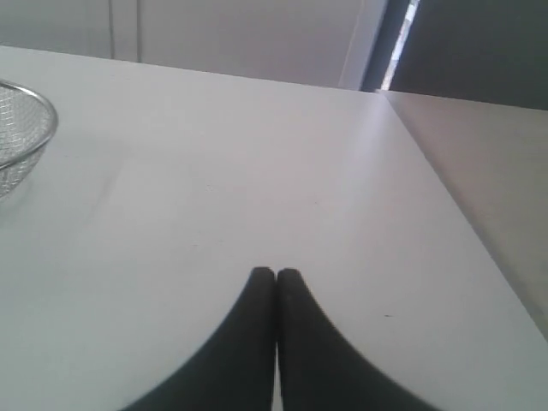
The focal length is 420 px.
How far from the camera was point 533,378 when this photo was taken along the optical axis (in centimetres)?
30.8

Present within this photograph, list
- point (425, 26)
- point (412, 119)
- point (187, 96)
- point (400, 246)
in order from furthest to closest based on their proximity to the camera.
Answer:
point (425, 26)
point (412, 119)
point (187, 96)
point (400, 246)

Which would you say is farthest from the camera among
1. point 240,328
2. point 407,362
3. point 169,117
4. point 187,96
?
point 187,96

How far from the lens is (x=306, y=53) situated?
114.8cm

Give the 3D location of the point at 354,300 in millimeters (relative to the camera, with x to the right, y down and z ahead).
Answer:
(66, 92, 343)

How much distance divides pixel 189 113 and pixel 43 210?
0.812 feet

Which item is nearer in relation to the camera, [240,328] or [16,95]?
[240,328]

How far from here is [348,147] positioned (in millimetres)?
560

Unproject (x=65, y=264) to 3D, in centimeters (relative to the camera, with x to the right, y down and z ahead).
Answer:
(-16.0, 6.0, 32.9)

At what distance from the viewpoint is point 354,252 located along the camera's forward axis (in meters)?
0.392

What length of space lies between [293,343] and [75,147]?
1.467 ft

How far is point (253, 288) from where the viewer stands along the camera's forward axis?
103 mm

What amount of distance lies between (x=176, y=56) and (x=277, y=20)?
0.929 ft

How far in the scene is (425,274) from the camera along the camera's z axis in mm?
382

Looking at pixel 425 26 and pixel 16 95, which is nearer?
pixel 16 95

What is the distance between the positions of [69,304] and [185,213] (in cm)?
13.0

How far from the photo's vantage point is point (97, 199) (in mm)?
397

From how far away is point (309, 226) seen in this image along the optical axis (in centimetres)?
41.3

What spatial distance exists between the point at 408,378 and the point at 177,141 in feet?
1.152

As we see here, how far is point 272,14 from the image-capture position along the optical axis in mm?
1087

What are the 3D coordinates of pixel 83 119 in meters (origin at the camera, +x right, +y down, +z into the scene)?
(-0.230, -0.082, 0.516)

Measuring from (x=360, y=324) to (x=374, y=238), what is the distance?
0.358 feet

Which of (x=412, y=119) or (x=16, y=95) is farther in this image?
(x=412, y=119)
